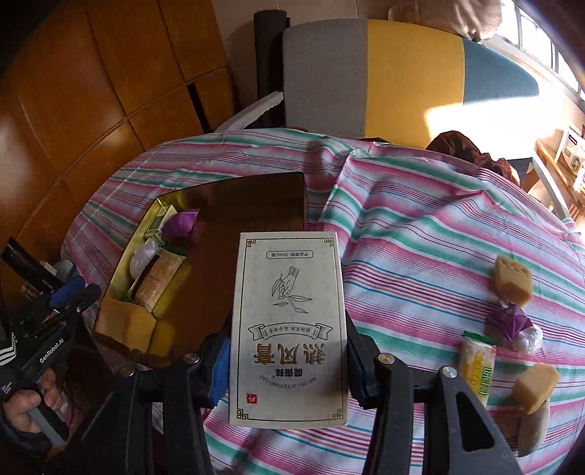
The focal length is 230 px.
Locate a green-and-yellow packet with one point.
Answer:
(477, 365)

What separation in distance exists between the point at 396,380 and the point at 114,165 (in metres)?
1.094

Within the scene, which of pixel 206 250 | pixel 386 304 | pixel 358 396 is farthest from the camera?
pixel 206 250

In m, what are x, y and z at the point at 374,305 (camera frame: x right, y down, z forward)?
(0.097, 0.055, 0.232)

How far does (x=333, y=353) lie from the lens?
3.38 inches

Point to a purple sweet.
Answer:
(512,322)

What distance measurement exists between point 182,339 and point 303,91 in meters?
0.993

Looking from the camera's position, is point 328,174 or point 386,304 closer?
point 386,304

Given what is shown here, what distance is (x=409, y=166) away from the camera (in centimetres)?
33.1

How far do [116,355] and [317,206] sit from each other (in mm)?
385

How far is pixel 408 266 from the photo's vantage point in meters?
0.252

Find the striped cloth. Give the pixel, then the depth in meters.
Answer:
(420, 227), 0.272 meters

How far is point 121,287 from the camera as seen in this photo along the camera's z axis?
273 mm

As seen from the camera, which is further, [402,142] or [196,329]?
[402,142]

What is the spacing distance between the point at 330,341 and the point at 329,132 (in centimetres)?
97.6

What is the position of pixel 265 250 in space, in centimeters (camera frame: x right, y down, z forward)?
(-1.1, -0.3, 11.0)

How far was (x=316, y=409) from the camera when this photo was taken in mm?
77

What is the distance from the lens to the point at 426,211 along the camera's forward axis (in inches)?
11.63

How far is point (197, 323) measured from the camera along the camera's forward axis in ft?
0.839

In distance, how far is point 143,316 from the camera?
232 millimetres
